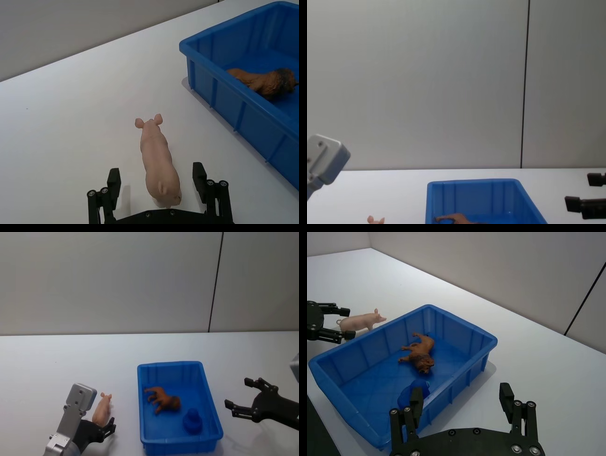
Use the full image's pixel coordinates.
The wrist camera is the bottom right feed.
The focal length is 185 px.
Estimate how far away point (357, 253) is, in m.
0.81
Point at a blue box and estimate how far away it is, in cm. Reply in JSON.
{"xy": [487, 344], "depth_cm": 33.9}
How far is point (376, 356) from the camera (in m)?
0.34
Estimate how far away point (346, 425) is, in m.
0.26
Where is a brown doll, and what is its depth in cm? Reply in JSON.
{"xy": [420, 355], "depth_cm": 33.2}
